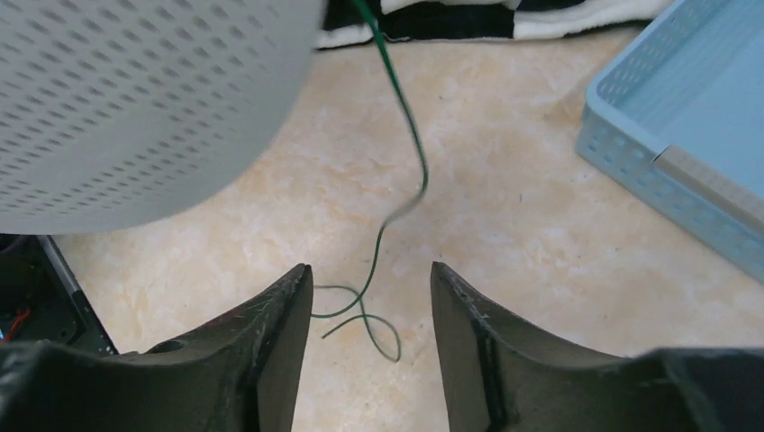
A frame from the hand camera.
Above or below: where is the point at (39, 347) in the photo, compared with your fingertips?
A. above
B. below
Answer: B
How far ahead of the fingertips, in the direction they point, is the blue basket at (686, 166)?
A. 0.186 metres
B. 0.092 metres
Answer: B
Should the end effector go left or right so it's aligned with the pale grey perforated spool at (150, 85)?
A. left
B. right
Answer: A
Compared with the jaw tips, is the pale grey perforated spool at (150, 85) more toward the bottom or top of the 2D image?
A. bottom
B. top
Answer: B
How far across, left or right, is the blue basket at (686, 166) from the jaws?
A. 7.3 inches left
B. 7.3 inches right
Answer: B
